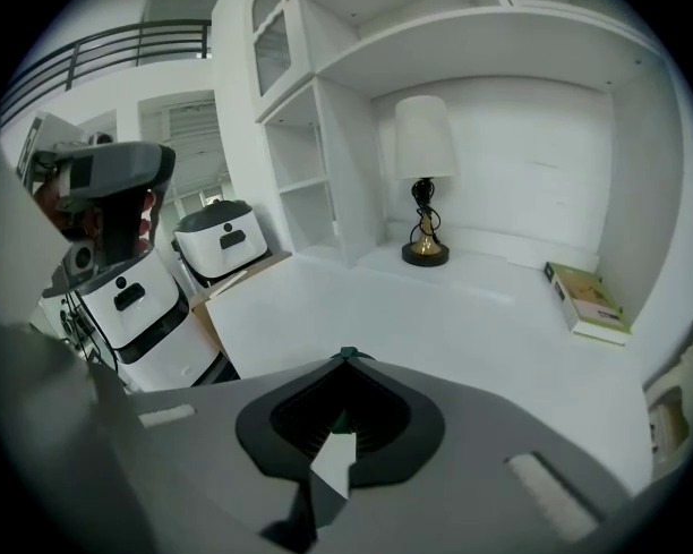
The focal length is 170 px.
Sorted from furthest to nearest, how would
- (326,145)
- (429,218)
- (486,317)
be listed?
(429,218)
(326,145)
(486,317)

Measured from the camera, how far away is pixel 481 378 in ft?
0.548

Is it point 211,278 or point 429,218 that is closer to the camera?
point 429,218

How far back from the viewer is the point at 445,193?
42.5 centimetres

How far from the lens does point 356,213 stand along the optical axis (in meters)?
0.458

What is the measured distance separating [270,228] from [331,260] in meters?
0.936

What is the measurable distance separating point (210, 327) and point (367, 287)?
2.541 ft

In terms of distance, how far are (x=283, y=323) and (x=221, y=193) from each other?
21.180 ft

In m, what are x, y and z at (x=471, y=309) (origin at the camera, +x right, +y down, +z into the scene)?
(0.230, 0.061, 0.270)

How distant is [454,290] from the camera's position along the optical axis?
32.2 cm

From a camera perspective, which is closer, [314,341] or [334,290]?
[314,341]

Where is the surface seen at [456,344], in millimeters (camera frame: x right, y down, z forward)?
(165, 103, 221)

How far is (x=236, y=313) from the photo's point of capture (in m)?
0.380

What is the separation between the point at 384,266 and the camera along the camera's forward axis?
45.2cm

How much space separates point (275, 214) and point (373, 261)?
0.906m

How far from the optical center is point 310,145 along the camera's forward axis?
563mm

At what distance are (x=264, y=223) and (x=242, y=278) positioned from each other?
2.180 feet

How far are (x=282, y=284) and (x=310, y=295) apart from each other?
11.9cm

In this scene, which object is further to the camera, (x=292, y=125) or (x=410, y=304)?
(x=292, y=125)

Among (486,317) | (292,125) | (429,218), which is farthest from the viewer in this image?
(292,125)

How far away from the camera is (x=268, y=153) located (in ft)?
1.522

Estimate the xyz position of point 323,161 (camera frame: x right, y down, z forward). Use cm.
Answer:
(-9.8, -48.1, 62.9)

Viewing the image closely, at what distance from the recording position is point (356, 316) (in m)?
0.315
